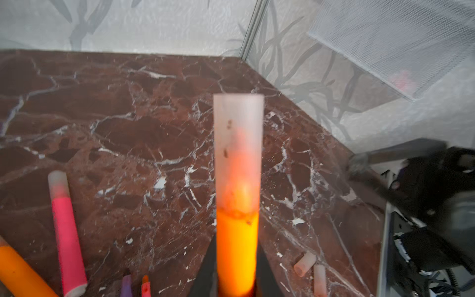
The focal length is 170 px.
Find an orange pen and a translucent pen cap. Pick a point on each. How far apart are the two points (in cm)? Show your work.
Orange pen: at (236, 244), depth ≈ 5.5 cm
Translucent pen cap: at (237, 143), depth ≈ 4.9 cm
Offset in the image plane ≈ 3.1 cm
Depth offset = 5.5 − 4.9 = 0.6 cm
Distance = √(offset in the image plane² + depth offset²) = √(3.1² + 0.6²) = 3.2 cm
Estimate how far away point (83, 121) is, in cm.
27.0
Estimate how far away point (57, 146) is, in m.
0.232
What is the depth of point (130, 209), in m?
0.216
